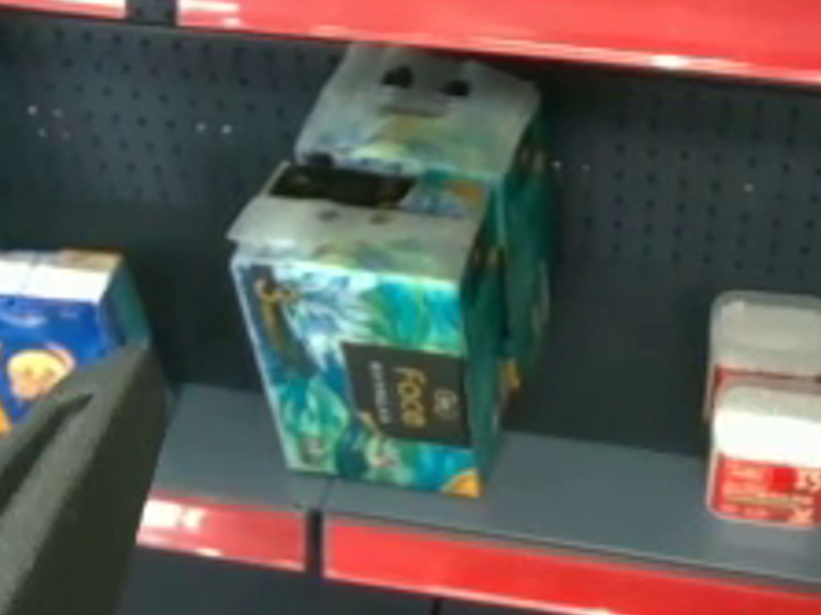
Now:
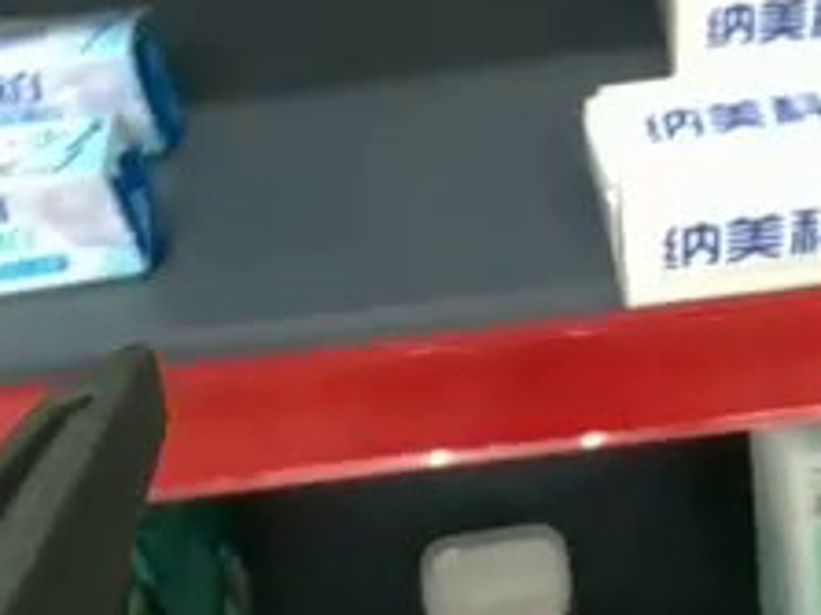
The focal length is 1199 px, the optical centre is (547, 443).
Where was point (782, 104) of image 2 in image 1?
out of view
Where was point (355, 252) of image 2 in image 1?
out of view
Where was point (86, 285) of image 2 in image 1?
out of view
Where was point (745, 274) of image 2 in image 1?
out of view
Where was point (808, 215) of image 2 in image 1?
out of view
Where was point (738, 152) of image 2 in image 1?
out of view
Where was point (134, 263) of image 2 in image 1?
out of view
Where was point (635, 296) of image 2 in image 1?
out of view
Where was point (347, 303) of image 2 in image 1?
out of view
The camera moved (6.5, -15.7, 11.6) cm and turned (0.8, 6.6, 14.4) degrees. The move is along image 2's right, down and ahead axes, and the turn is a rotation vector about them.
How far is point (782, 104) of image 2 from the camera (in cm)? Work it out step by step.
Match in image 1: out of view, so can't triangulate
Estimated depth ≈ 33.5 cm
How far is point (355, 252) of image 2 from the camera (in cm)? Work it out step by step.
Match in image 1: out of view, so can't triangulate
Estimated depth ≈ 36.2 cm
